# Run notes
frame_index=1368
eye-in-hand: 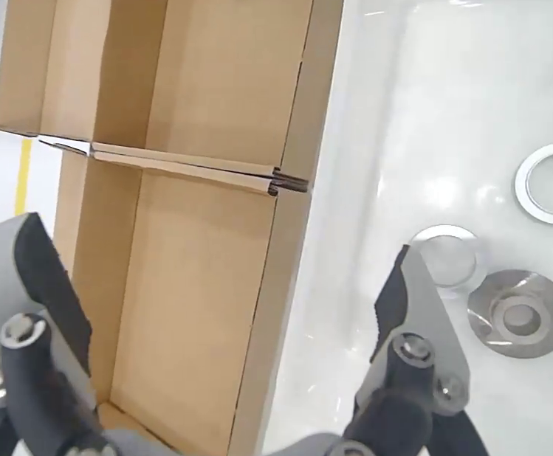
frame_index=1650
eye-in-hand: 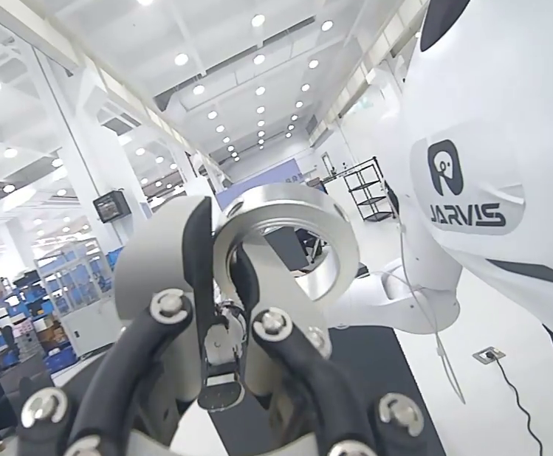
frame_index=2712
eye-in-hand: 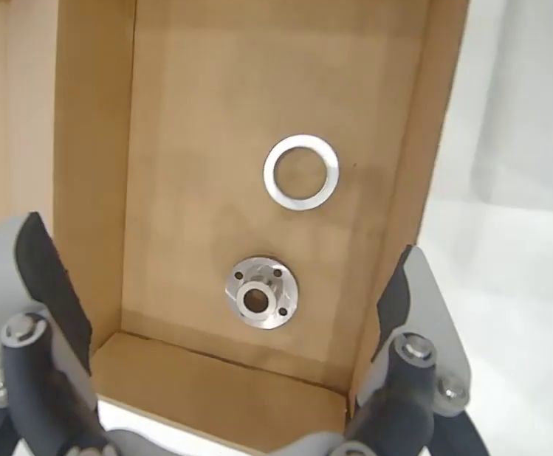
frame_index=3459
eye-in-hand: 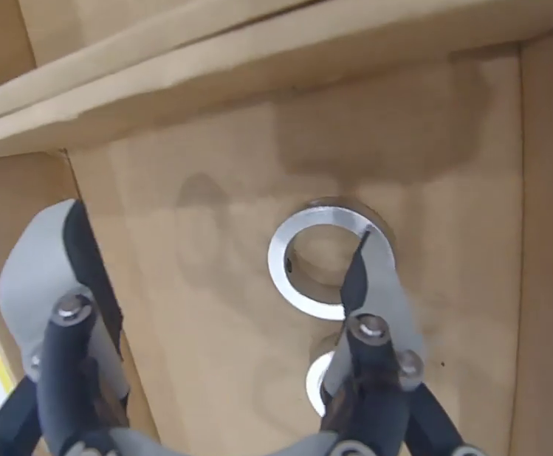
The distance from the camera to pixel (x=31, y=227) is 3.6 inches.
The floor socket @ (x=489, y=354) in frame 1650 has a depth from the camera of 80.5 inches.
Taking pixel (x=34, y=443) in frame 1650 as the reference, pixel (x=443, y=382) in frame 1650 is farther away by 75.2 inches.
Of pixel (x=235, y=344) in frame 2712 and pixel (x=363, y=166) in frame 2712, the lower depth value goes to pixel (x=363, y=166) in frame 2712.
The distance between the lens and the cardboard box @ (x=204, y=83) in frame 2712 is 10.0 inches.
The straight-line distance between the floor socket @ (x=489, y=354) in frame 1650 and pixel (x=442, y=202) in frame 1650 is 87.1 inches.
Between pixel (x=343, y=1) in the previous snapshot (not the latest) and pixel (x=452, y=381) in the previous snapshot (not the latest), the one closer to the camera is pixel (x=452, y=381) in the previous snapshot (not the latest).
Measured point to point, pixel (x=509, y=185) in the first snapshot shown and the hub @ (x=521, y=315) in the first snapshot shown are 3.3 inches apart.
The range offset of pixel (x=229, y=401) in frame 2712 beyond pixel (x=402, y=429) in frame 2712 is 7.0 inches.
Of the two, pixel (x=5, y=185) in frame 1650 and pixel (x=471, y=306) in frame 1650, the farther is pixel (x=5, y=185) in frame 1650.
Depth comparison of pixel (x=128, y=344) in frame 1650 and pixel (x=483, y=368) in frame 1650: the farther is pixel (x=483, y=368) in frame 1650.
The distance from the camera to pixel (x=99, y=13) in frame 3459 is 5.9 inches.
